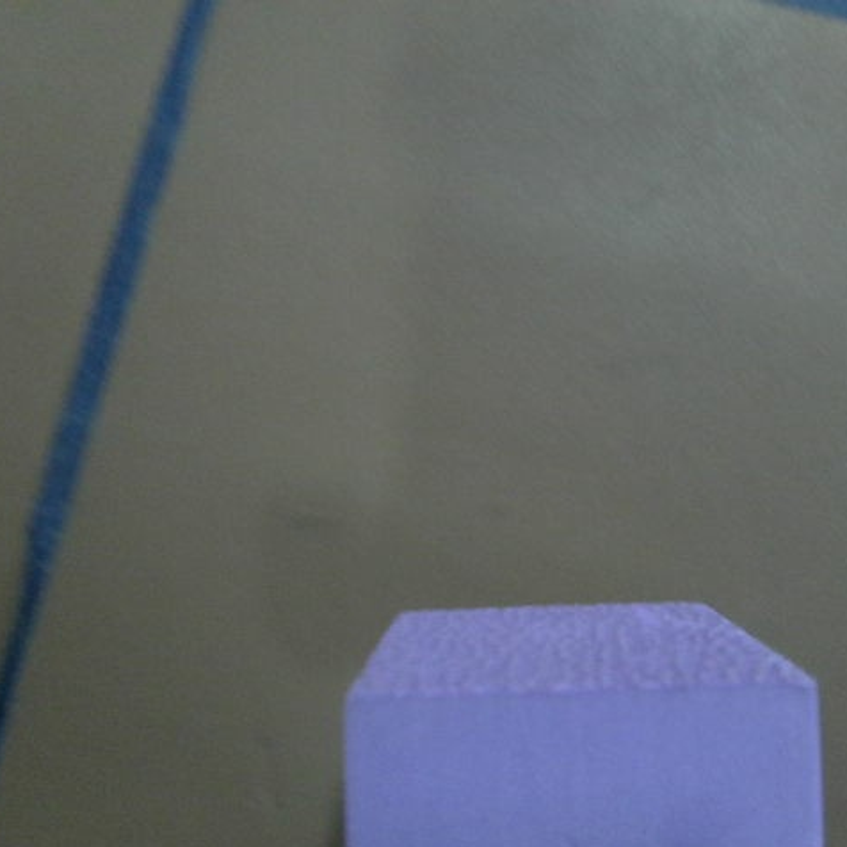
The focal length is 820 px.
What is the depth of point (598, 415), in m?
0.216
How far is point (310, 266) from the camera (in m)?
0.223
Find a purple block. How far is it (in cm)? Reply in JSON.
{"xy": [566, 728], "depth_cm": 10.3}
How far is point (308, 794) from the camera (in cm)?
21.3
